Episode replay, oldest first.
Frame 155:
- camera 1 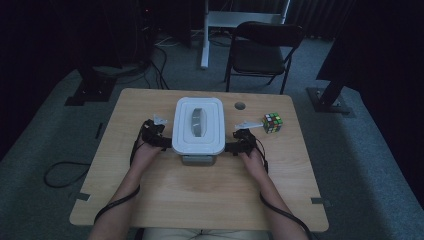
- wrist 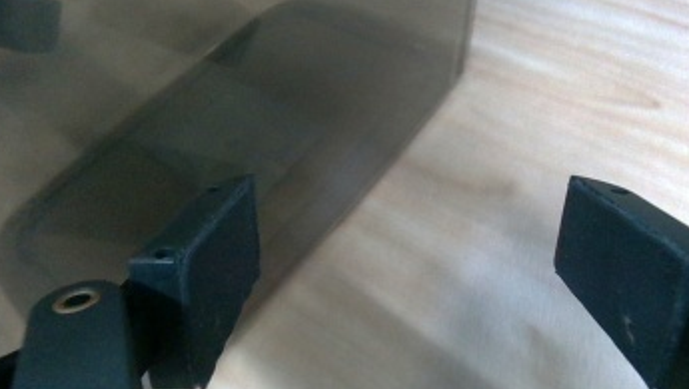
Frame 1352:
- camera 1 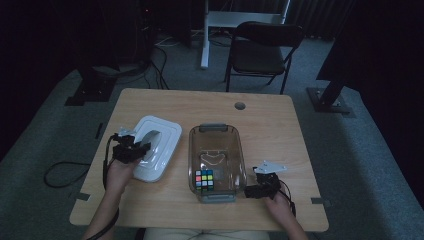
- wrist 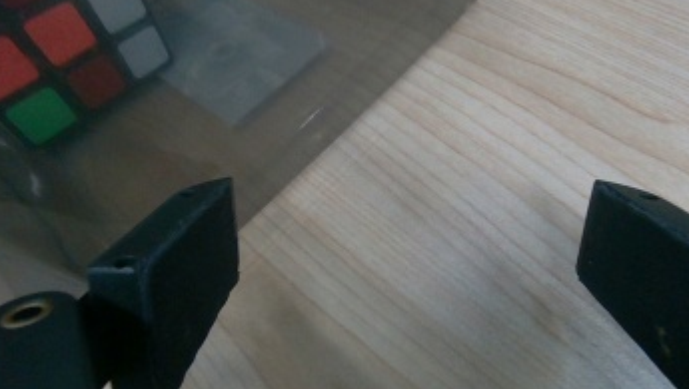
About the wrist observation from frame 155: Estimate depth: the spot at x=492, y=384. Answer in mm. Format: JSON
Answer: {"estimate_mm": 118}
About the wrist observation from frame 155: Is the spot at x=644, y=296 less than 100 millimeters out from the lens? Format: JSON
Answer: {"estimate": true}
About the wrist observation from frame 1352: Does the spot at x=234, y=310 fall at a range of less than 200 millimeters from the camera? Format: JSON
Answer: {"estimate": true}
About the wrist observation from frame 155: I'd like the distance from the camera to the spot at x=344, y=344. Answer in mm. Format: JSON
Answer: {"estimate_mm": 133}
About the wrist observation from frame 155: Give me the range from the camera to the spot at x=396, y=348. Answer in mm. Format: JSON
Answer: {"estimate_mm": 129}
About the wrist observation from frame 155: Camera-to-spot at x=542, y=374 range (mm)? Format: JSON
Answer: {"estimate_mm": 117}
